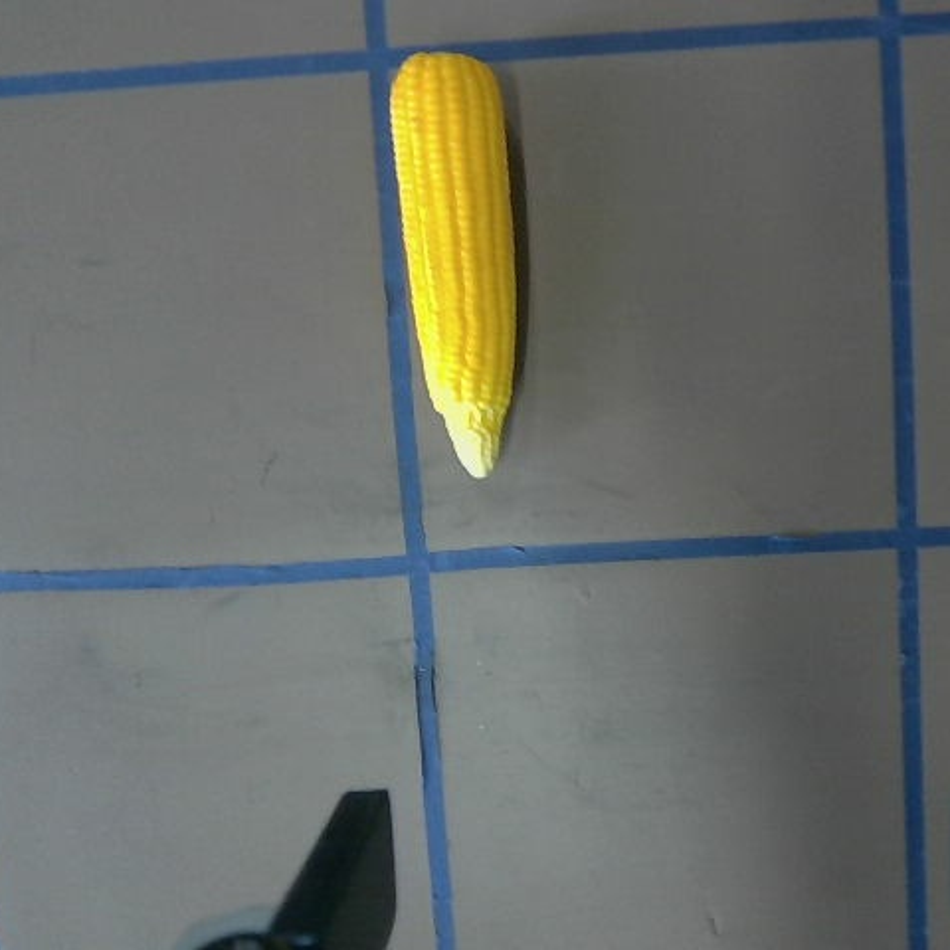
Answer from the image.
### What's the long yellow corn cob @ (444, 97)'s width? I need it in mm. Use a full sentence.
Width-wise, the long yellow corn cob @ (444, 97) comes in at 47 millimetres.

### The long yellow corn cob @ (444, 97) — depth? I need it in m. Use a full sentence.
The long yellow corn cob @ (444, 97) has a depth from the camera of 0.397 metres.

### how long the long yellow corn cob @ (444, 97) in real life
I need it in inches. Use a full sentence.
The maximum extent of the long yellow corn cob @ (444, 97) is roughly 7.4 inches.

